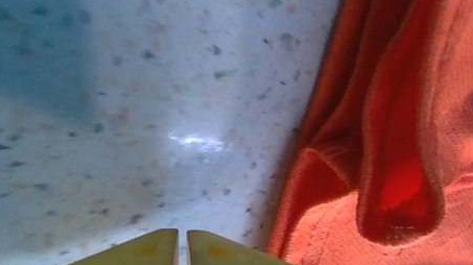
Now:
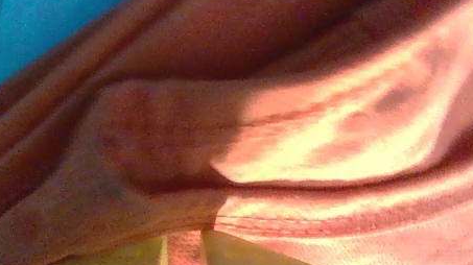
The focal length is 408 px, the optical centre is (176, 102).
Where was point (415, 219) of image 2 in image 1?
out of view
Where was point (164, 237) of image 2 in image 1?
moved
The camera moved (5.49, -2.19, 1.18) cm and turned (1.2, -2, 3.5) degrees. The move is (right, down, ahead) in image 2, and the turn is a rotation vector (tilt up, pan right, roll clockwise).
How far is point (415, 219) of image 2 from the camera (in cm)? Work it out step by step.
In image 1: out of view, so can't triangulate
Depth ≈ 10.3 cm
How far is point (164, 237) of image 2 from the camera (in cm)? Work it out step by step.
In image 1: it moved, so can't triangulate
Depth ≈ 8.7 cm
